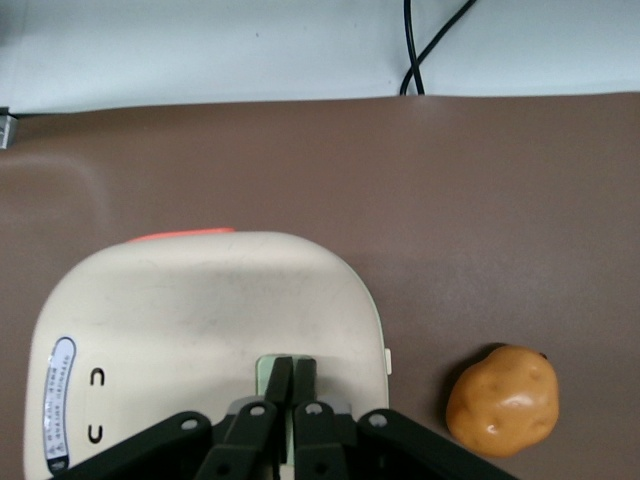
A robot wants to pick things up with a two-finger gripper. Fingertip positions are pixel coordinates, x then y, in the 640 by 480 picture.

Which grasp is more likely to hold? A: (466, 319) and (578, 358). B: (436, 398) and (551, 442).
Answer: B

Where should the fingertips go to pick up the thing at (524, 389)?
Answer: [[446, 371], [558, 422]]

